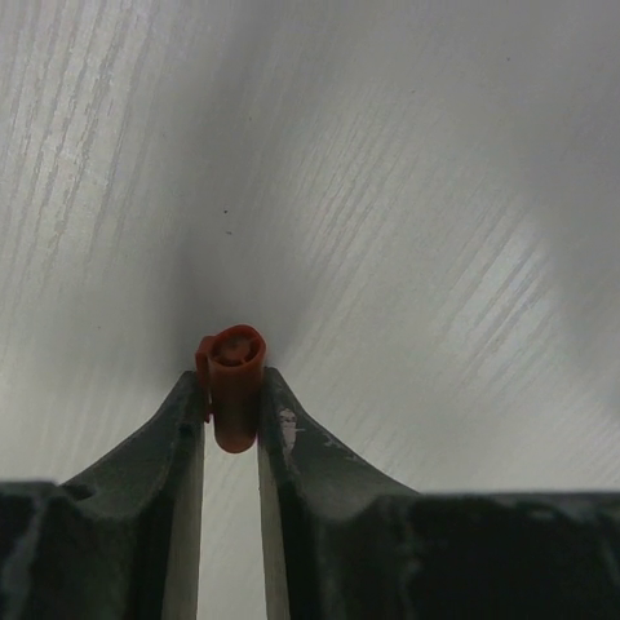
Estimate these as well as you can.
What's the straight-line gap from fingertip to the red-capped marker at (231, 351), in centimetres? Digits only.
1.4

